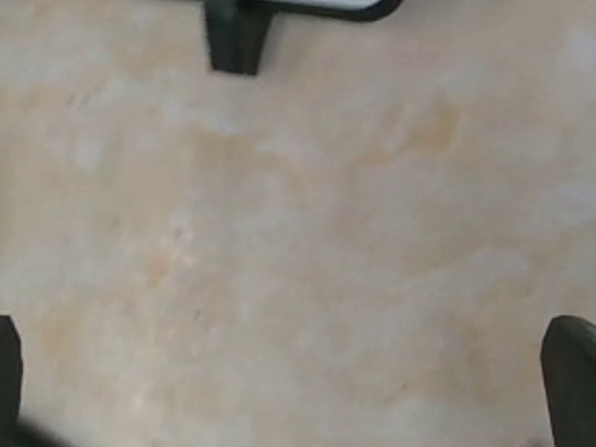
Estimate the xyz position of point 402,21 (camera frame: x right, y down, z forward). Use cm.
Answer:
(3.6, -6.9, 30.7)

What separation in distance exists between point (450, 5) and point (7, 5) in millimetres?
185

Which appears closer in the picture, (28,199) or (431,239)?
(431,239)

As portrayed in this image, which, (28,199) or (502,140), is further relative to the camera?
(28,199)

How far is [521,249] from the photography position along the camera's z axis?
285mm

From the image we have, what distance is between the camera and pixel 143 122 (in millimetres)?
341

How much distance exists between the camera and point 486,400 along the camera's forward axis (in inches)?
11.18

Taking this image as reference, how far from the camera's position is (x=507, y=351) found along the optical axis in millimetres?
283

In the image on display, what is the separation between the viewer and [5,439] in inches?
5.32

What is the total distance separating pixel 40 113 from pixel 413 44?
0.151 metres

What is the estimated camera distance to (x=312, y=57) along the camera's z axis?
1.044ft

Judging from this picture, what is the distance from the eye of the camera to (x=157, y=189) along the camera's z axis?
336 millimetres

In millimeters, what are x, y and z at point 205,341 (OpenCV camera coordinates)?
(-32, 42, 322)

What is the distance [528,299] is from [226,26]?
0.431ft

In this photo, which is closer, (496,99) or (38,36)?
(496,99)

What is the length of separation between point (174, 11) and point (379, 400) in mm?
162

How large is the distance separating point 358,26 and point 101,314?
141 millimetres

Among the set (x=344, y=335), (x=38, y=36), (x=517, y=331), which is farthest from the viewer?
(x=38, y=36)

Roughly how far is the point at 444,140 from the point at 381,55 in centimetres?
3.8

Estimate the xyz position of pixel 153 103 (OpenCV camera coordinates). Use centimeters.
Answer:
(-5.4, -4.5, 34.0)

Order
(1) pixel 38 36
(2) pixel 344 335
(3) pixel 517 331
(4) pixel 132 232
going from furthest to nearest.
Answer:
(1) pixel 38 36, (4) pixel 132 232, (2) pixel 344 335, (3) pixel 517 331

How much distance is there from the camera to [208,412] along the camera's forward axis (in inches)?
12.53

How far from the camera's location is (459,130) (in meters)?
0.297
